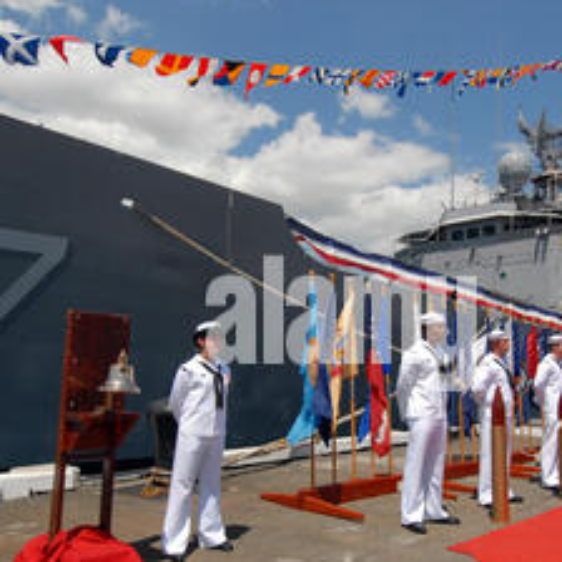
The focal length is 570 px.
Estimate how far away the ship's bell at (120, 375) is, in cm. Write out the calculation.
Edge pixels: (123, 350), (123, 394)
True size ≈ 29.0 cm
Apparent size = 394 − 350 = 44 px
Distance from the camera = focal length × true size ÷ apparent size = 570 × 29.0 ÷ 44 = 375.7 cm
